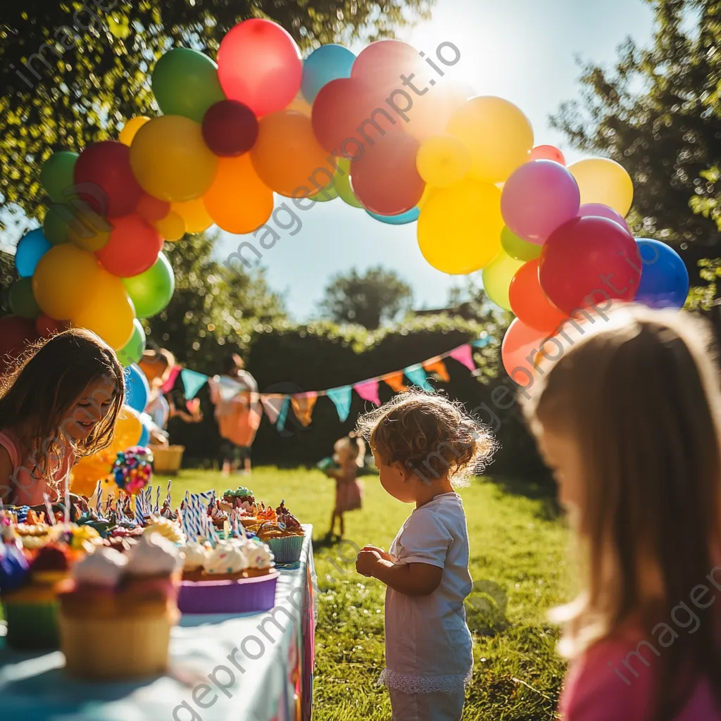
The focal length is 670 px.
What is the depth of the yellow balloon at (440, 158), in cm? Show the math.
Opposite edges: (416, 162), (470, 162)
Real size ≈ 27.9 cm
Size in the image = 470 - 416 = 54 px
Distance from the camera = focal length · real size / size in the image = 670 · 27.9 / 54 = 346.2 cm
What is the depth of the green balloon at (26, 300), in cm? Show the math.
Opposite edges: (20, 277), (32, 319)
Real size ≈ 26.6 cm
Size in the image = √((32 - 20)² + (319 - 277)²) = 44 px
Distance from the camera = focal length · real size / size in the image = 670 · 26.6 / 44 = 405.0 cm
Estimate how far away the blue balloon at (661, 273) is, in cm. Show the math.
Opposite edges: (660, 241), (660, 308)
Real size ≈ 32.1 cm
Size in the image = 308 - 241 = 67 px
Distance from the camera = focal length · real size / size in the image = 670 · 32.1 / 67 = 321.0 cm
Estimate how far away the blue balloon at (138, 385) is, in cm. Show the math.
Opposite edges: (136, 363), (137, 411)
Real size ≈ 32.3 cm
Size in the image = √((137 - 136)² + (411 - 363)²) = 48 px
Distance from the camera = focal length · real size / size in the image = 670 · 32.3 / 48 = 450.9 cm
